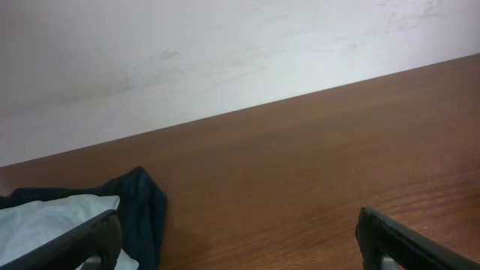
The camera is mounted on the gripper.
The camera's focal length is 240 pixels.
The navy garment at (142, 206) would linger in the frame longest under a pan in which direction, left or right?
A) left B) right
A
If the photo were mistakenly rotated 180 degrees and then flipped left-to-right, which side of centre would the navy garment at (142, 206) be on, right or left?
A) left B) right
A
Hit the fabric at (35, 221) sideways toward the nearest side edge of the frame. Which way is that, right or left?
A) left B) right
A
